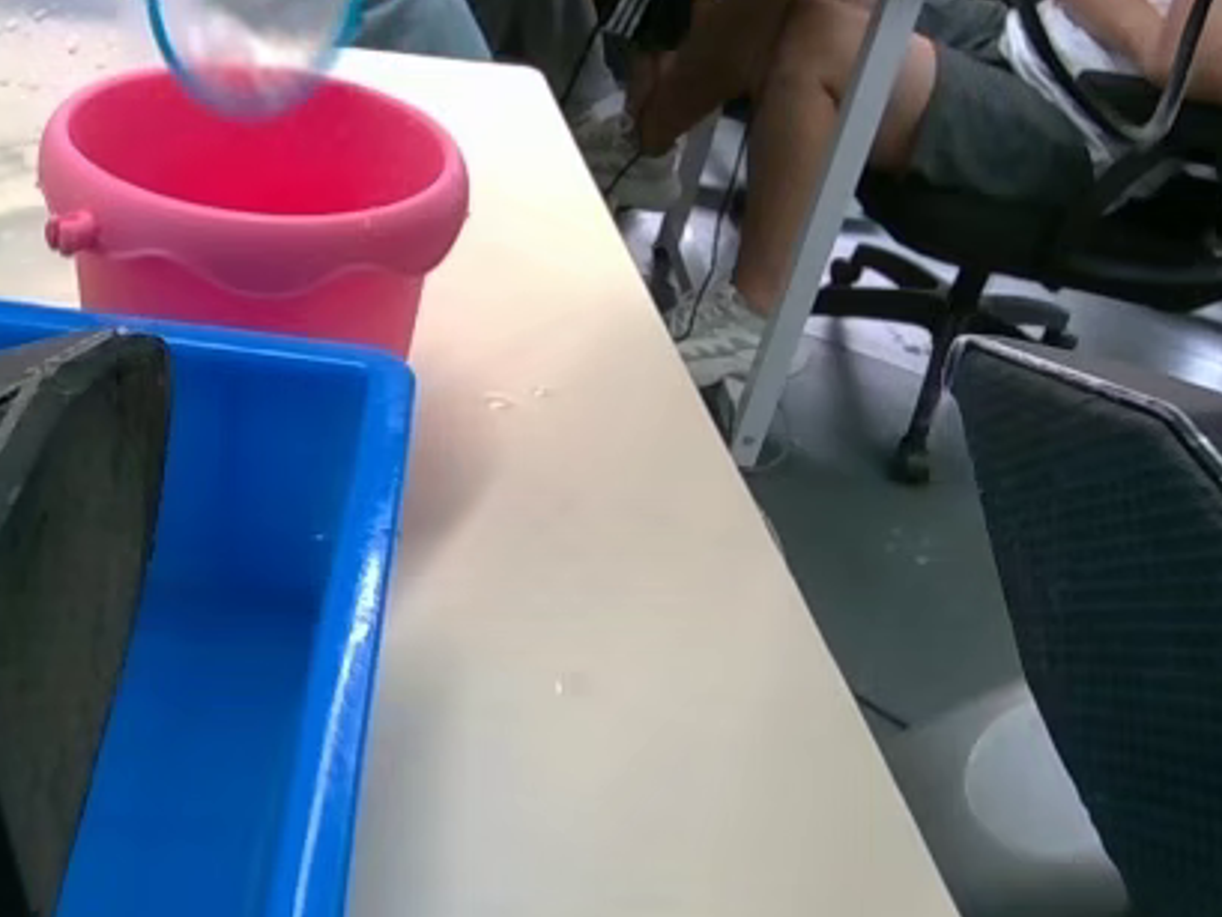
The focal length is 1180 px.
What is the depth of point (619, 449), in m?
0.395
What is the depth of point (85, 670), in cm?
7.7
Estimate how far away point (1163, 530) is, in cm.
7.1
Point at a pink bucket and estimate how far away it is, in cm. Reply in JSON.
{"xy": [309, 222], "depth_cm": 27.9}
